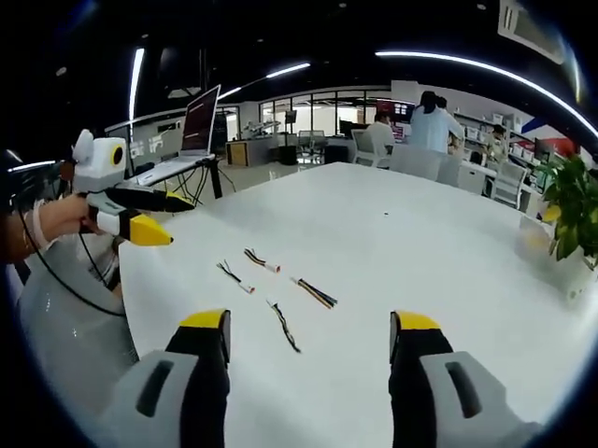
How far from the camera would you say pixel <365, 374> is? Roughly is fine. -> The camera is 0.16 meters from pixel <365, 374>.
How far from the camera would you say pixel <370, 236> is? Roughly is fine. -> The camera is 0.41 meters from pixel <370, 236>.
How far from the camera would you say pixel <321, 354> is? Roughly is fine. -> The camera is 0.19 meters from pixel <321, 354>.
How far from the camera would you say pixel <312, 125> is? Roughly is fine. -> The camera is 5.08 meters from pixel <312, 125>.
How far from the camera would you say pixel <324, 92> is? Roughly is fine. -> The camera is 4.74 meters from pixel <324, 92>.
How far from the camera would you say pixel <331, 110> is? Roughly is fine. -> The camera is 4.86 meters from pixel <331, 110>.
